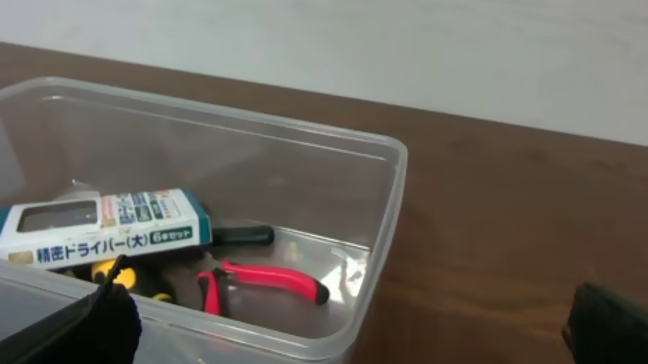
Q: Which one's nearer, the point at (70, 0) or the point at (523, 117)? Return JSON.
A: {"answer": "point at (523, 117)"}
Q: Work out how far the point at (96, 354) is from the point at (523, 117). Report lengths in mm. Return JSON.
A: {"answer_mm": 579}
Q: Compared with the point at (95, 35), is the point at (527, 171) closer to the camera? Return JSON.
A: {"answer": true}
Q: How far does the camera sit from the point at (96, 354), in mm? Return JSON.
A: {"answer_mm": 89}
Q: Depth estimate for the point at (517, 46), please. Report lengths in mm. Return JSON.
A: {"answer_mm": 524}
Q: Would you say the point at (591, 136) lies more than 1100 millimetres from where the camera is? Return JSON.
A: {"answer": false}
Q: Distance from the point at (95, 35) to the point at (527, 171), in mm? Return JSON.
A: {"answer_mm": 656}
